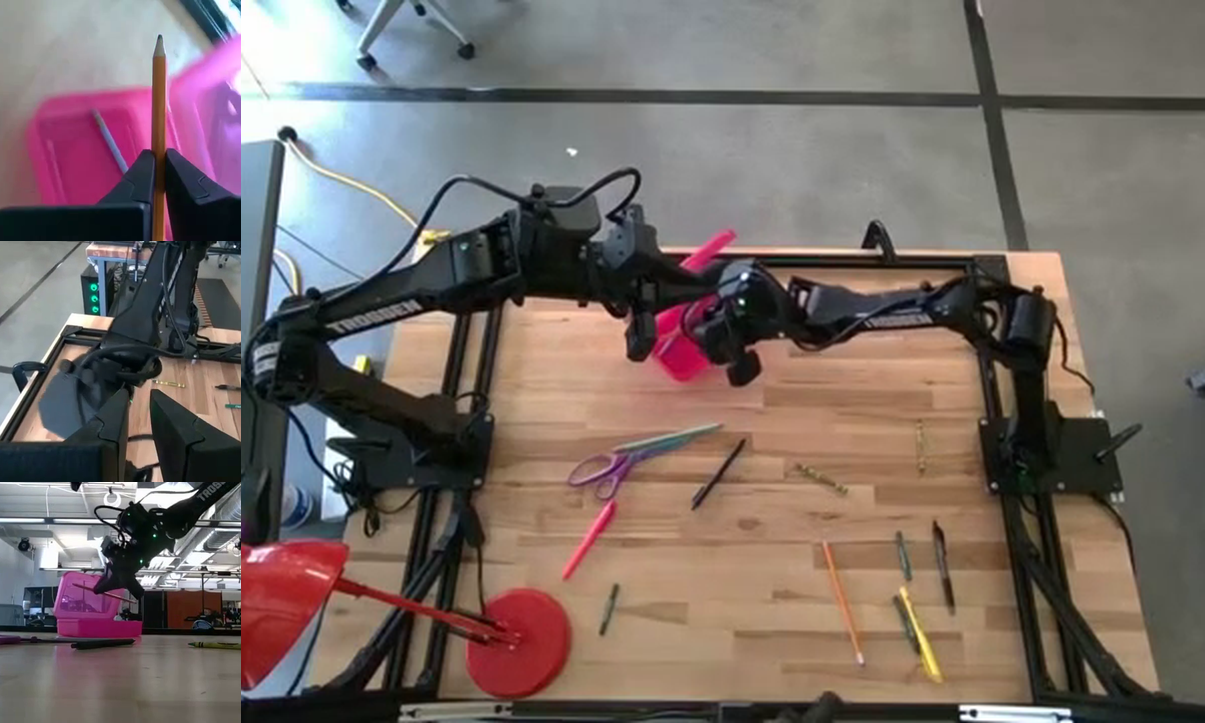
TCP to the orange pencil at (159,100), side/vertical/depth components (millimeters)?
right: 0 millimetres, then up: 30 millimetres, then back: 1 millimetre
